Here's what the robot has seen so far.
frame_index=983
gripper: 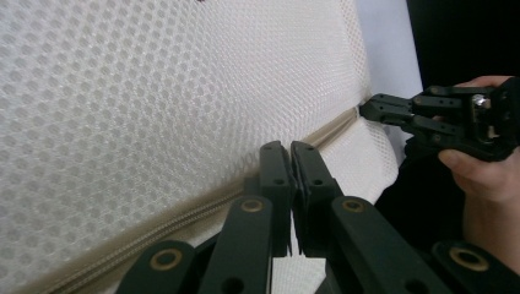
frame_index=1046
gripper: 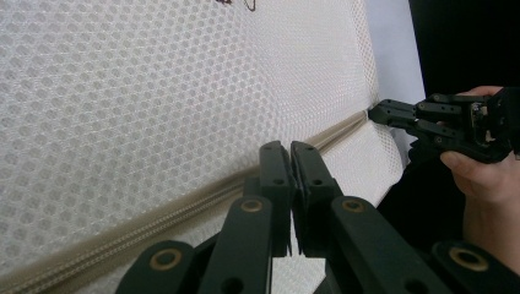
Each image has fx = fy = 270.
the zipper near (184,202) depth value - 10.4 centimeters
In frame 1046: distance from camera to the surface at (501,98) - 23.6 centimeters
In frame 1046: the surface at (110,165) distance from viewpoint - 10.1 centimeters
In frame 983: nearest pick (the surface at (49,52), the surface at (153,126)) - the surface at (49,52)
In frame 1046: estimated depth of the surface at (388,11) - 36.6 centimeters
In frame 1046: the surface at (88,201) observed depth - 9.6 centimeters
